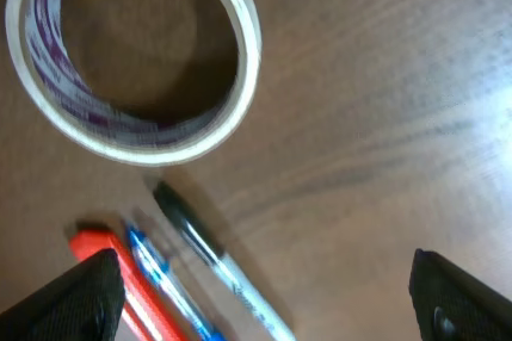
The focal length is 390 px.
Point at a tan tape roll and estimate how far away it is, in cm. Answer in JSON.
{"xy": [125, 138], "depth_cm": 16.2}
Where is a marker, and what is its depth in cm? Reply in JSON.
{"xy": [173, 205], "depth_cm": 19.4}
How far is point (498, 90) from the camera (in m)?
0.169
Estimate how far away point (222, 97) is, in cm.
17.2
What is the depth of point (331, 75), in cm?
16.8
